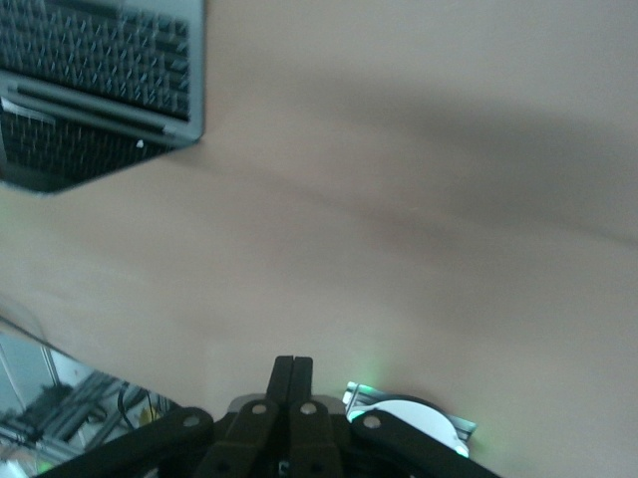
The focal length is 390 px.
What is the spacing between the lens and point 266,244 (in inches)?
19.46

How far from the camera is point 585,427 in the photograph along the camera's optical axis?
0.504m

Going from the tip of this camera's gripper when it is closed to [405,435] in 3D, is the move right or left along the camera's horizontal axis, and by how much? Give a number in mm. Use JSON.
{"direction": "right", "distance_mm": 33}

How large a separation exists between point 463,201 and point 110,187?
449mm

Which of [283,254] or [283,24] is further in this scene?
[283,254]

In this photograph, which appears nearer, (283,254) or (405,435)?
(405,435)

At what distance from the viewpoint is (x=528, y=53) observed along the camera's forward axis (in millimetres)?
317

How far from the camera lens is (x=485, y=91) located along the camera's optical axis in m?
0.339

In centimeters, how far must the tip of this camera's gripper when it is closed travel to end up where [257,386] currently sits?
53.9

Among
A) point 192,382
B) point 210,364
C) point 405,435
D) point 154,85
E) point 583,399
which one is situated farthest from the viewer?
point 192,382

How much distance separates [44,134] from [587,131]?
0.601 meters

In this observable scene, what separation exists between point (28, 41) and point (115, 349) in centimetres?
52.5

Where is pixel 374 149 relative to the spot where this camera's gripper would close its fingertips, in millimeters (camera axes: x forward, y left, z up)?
(230, -65, 152)

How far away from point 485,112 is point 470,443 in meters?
0.494

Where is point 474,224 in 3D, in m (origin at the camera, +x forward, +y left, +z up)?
(0.405, -0.161, 0.017)

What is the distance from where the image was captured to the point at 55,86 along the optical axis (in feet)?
1.463

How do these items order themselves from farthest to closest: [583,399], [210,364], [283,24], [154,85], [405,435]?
[210,364], [583,399], [154,85], [283,24], [405,435]

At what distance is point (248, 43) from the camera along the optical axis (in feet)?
1.227

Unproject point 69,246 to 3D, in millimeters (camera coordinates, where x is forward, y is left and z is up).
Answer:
(606, 400, -9)

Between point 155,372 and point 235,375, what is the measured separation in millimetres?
183

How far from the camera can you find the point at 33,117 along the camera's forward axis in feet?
1.559

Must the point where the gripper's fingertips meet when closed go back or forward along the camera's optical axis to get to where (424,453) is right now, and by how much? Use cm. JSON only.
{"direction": "back", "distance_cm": 6.8}

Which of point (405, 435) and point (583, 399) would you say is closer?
point (405, 435)

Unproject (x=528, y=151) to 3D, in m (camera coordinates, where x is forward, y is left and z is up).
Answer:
(0.354, -0.192, 0.082)

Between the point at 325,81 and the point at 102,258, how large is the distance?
0.452 meters

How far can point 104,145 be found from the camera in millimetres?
465

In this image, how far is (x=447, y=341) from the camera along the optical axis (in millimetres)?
494
